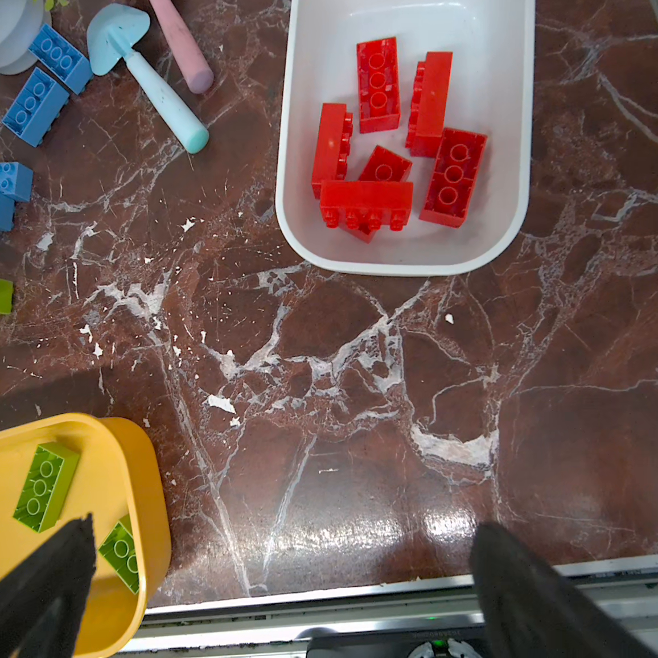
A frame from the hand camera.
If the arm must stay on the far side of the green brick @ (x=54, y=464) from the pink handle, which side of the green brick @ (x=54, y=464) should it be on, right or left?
Left
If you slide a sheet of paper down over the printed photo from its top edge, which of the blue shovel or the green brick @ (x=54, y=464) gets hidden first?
The blue shovel
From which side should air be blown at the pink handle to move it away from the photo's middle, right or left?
Right
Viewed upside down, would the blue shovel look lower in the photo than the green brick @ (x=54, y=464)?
Yes
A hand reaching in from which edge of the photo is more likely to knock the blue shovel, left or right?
Left
